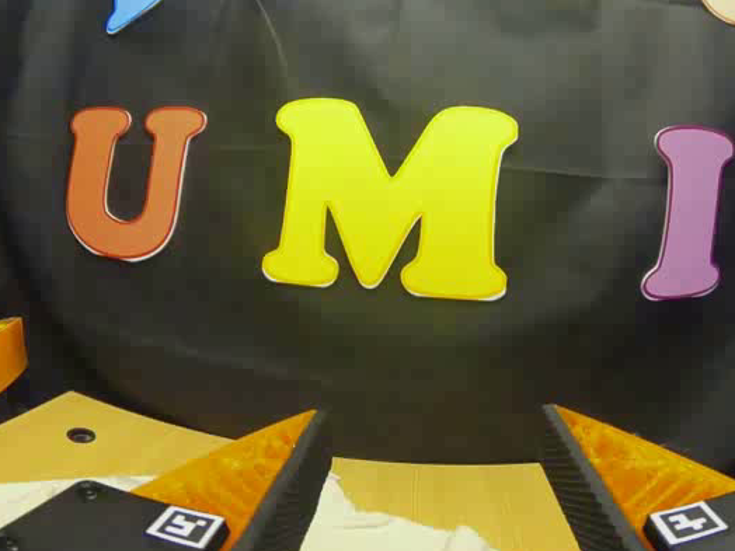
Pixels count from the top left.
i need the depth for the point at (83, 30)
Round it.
66 centimeters
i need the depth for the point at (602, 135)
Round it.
60 centimeters
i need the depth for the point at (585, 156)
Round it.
61 centimeters
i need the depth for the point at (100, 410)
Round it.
75 centimeters
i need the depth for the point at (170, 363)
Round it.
76 centimeters
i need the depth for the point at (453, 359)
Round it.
68 centimeters
